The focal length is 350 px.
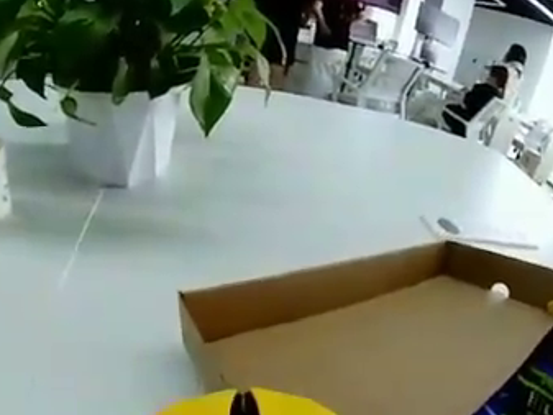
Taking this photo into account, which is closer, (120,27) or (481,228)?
(120,27)

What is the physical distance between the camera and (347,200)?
48.7 centimetres

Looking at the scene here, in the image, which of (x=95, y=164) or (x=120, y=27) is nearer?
(x=120, y=27)

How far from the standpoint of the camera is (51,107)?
23.37 inches

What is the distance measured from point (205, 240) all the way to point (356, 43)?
333.6 centimetres

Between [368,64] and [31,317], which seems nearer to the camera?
[31,317]

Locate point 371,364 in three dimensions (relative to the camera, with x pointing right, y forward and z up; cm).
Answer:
(6.2, 19.7, -9.7)

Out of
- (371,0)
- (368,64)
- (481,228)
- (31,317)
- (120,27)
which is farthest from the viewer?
(371,0)

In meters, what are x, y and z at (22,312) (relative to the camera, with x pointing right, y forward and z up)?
(-0.210, 0.222, -0.083)

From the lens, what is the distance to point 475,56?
5.295 metres

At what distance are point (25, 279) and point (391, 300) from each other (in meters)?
0.336

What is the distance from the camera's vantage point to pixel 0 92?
0.306 m

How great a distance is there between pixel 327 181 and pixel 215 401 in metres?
0.456

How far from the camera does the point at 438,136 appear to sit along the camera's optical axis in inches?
38.48

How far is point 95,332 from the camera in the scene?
0.756ft

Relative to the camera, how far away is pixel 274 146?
23.43 inches

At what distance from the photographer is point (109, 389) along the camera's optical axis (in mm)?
195

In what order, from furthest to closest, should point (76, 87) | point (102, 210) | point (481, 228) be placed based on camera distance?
1. point (481, 228)
2. point (102, 210)
3. point (76, 87)

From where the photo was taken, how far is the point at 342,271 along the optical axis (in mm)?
278

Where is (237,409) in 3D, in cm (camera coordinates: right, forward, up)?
(-1.1, 9.3, -6.1)

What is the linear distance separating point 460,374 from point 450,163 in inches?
28.17

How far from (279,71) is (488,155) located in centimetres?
201.5

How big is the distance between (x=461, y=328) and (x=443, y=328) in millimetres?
16
